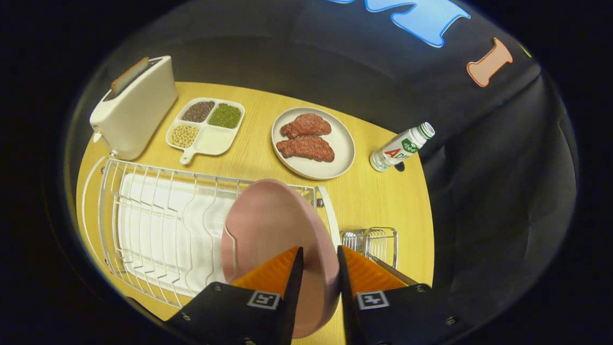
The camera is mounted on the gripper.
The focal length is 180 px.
1. From the camera's point of view, is the spot at x=433, y=78 more than 73 centimetres away? Reply YES or NO.
NO.
2. From the camera's point of view, is the green cap at pixel x=426, y=131 more than 17 centimetres away? Reply YES or NO.
YES.
3. From the camera's point of view, is the light wooden counter at pixel x=382, y=205 more than 90 centimetres away? Reply YES or NO.
NO.
4. From the camera's point of view, is the divided white dish at pixel x=206, y=127 more than 73 centimetres away? Reply YES or NO.
NO.
5. From the camera's point of view, is the spot at x=381, y=140 more than 80 centimetres away? Reply YES or NO.
NO.
